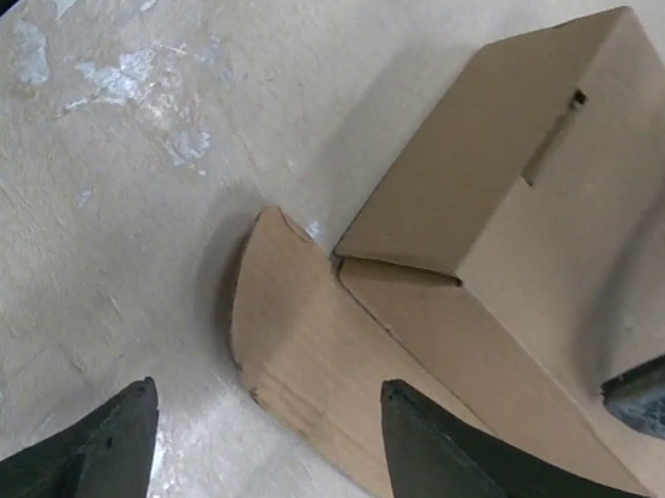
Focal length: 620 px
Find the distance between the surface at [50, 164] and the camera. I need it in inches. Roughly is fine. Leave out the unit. 6
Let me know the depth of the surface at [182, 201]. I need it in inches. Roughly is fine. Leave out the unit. 6
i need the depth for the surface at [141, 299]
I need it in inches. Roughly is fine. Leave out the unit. 6
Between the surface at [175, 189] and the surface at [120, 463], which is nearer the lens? surface at [120, 463]
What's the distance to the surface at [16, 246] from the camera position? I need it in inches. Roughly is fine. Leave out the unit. 6
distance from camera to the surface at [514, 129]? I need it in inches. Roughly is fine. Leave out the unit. 7
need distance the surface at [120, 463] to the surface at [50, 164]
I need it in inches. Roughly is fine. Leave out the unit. 3
